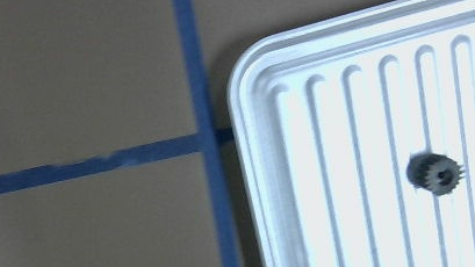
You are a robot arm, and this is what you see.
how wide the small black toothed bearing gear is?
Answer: about 2.0 centimeters
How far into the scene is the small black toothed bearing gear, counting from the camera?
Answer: about 29.8 centimeters
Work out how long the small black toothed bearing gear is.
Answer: about 2.9 centimeters
